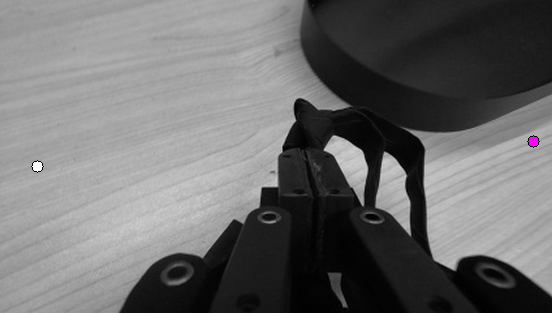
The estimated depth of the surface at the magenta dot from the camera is sixteen centimetres.
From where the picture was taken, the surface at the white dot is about fourteen centimetres away.
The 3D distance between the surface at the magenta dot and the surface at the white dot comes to twenty-seven centimetres.
